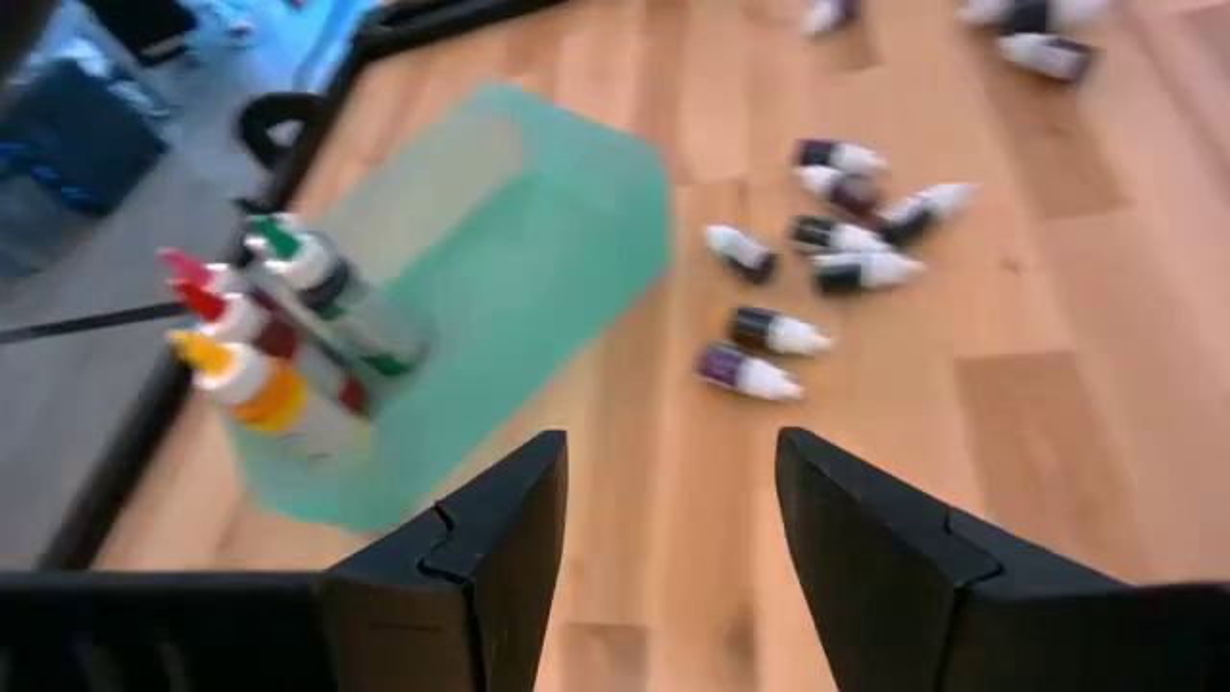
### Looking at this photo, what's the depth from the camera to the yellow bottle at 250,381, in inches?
Looking through the camera, the yellow bottle at 250,381 is about 11.2 in away.

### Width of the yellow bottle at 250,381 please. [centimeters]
The real-world width of the yellow bottle at 250,381 is close to 3.4 cm.

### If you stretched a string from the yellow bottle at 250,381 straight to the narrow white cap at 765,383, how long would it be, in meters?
In the real scene, the yellow bottle at 250,381 and the narrow white cap at 765,383 are separated by 0.237 m, point to point.

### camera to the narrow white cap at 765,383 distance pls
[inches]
In camera coordinates, the narrow white cap at 765,383 has a depth of 11.1 in.

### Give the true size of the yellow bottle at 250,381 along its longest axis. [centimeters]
At full length, the yellow bottle at 250,381 measures close to 9.9 cm.

